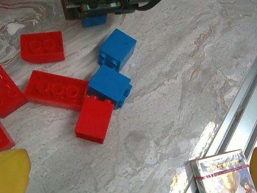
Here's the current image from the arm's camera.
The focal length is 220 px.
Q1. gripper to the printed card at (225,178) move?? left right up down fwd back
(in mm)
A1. right: 95, down: 128, forward: 98

